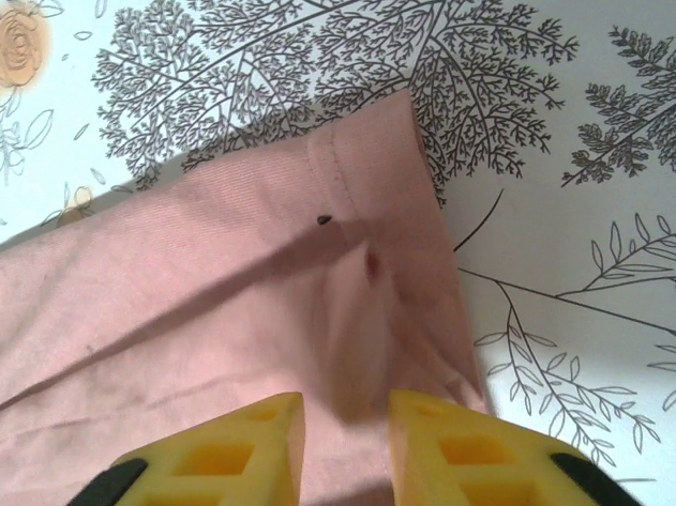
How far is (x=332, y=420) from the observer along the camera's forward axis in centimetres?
11.6

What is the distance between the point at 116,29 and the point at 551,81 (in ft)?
0.435

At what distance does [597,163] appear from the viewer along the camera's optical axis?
0.304ft

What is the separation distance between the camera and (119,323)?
5.71 inches

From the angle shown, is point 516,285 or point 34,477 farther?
point 34,477

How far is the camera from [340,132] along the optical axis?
0.105 m

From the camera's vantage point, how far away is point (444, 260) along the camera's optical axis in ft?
0.349

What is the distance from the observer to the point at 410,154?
0.334 ft

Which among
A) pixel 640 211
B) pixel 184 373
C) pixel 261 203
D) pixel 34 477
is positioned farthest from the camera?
pixel 34 477

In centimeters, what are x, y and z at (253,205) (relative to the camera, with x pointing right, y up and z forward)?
(-2.3, 1.3, 11.5)

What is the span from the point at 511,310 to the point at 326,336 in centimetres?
4.8

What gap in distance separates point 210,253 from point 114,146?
0.187ft

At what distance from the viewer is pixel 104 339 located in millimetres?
149

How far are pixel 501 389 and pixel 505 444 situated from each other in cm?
4.4

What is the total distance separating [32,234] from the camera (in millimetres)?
166

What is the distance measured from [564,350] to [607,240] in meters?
0.028

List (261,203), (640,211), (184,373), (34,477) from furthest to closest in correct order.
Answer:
(34,477), (184,373), (261,203), (640,211)

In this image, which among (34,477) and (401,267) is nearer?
(401,267)

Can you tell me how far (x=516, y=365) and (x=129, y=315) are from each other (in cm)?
12.3

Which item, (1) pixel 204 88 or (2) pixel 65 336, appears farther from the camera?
(2) pixel 65 336

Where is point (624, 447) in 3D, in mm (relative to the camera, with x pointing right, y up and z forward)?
(69, -47, 99)

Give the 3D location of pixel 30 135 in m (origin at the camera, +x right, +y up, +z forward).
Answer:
(-0.117, 0.045, 0.158)

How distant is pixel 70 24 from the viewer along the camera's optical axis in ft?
0.467
